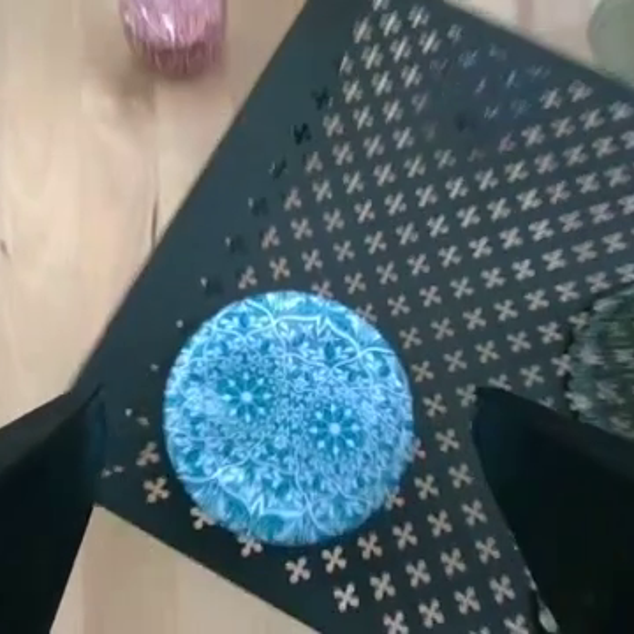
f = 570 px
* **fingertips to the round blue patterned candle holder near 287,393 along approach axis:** 3.0 cm
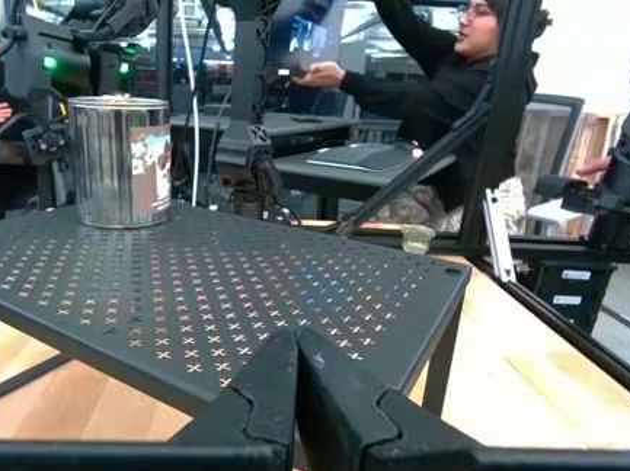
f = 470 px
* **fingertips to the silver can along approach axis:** 24.3 cm
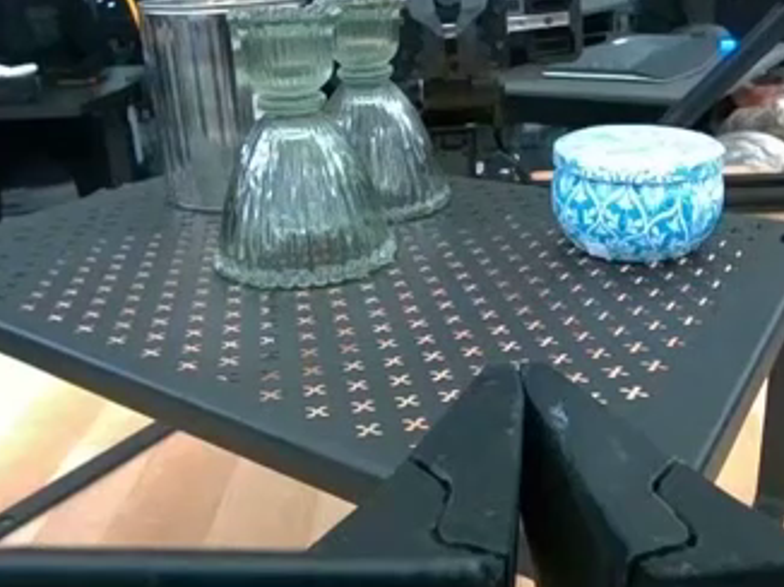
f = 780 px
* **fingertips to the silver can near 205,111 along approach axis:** 25.1 cm
